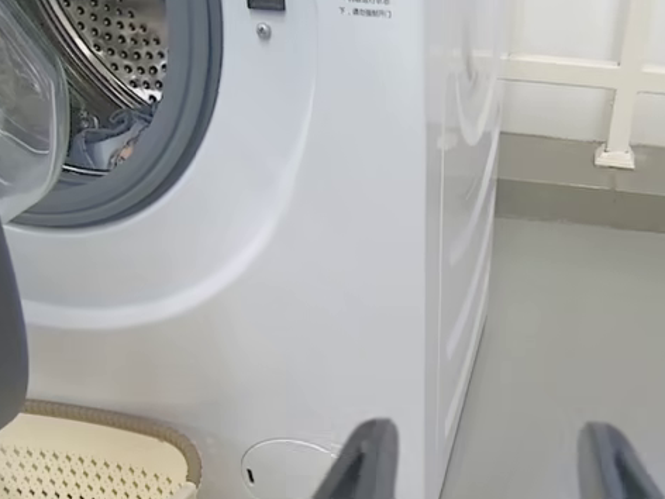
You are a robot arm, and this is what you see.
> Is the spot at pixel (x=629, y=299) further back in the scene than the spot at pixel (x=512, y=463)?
yes
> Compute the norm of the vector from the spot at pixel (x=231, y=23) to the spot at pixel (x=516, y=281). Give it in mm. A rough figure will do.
Somewhere around 641 mm.
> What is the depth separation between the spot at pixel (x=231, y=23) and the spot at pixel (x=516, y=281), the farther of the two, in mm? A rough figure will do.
By about 532 mm.
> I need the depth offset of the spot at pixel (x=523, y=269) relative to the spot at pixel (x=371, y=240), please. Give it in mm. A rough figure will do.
The gap is 539 mm.
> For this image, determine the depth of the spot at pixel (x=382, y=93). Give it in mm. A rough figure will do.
391 mm from the camera.
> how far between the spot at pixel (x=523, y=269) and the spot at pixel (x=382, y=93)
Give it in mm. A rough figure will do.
It comes to 643 mm.
